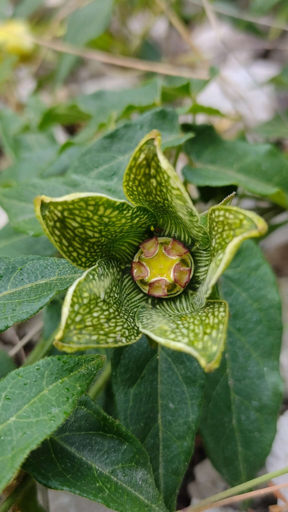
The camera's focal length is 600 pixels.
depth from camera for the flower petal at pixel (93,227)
10.1 cm
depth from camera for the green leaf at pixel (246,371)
12.7 cm
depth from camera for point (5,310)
10.5 cm
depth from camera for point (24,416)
9.9 cm
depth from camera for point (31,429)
9.6 cm
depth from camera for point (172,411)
11.3 cm
